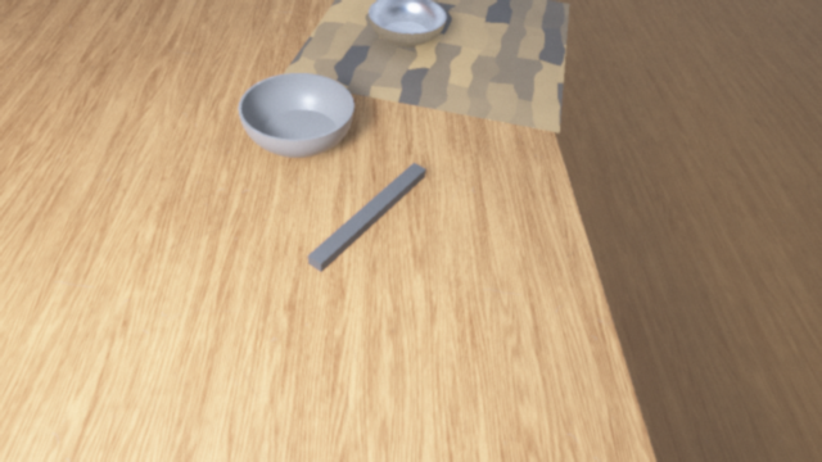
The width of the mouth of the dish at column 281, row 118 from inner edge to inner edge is 12 cm.
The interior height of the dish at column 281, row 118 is 4 cm.
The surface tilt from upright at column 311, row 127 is 90°.
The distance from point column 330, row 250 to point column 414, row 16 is 46 cm.
